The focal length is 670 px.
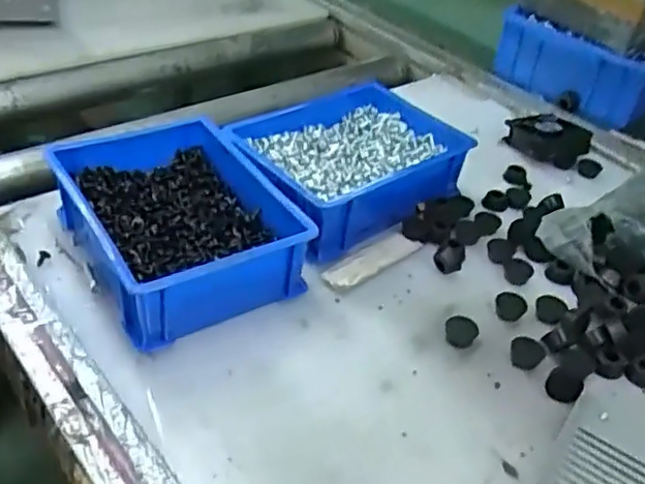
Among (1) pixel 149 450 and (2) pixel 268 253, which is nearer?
(1) pixel 149 450

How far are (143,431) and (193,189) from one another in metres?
0.23

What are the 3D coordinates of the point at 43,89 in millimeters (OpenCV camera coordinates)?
(-335, -184, 805)

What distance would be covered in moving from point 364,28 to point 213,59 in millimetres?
276

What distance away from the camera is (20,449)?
132.1cm

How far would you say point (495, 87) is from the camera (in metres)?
0.88

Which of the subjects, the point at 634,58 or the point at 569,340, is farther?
the point at 634,58

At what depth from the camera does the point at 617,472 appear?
408 mm

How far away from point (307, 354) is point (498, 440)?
141 millimetres

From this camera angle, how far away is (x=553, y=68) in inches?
32.60

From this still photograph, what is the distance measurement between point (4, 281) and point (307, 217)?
23.6 centimetres

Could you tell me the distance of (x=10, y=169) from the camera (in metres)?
0.66

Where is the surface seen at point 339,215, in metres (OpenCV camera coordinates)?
(0.014, -0.021, 0.536)

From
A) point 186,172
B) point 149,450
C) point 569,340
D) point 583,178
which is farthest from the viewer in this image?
point 583,178

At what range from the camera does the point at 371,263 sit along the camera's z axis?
55.8 centimetres

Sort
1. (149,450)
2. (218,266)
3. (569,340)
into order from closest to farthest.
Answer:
(149,450) → (218,266) → (569,340)

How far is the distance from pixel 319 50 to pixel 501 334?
2.187 ft

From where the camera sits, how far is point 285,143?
24.25 inches

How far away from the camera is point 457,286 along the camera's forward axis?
0.55 metres

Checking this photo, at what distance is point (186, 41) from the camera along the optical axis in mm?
919

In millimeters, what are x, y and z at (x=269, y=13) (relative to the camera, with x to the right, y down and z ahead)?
(-81, -347, 1017)

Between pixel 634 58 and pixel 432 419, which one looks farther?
pixel 634 58

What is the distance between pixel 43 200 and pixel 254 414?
29.4 centimetres
